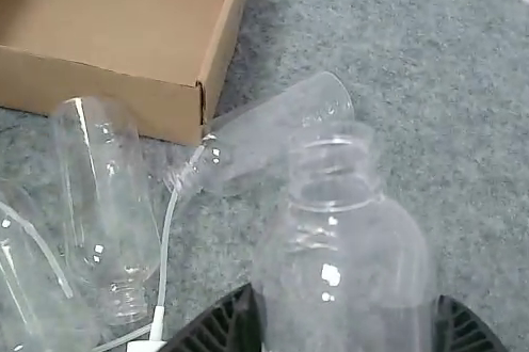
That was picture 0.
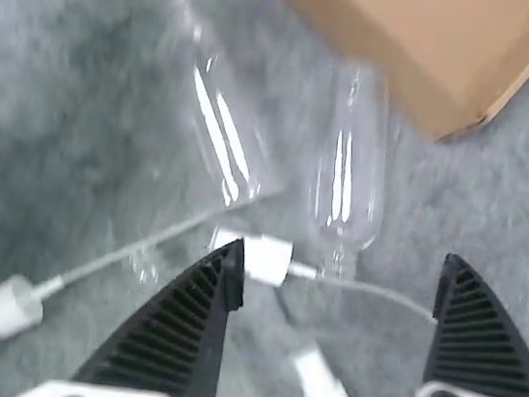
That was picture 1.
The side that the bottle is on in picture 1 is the right.
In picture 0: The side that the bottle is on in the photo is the left.
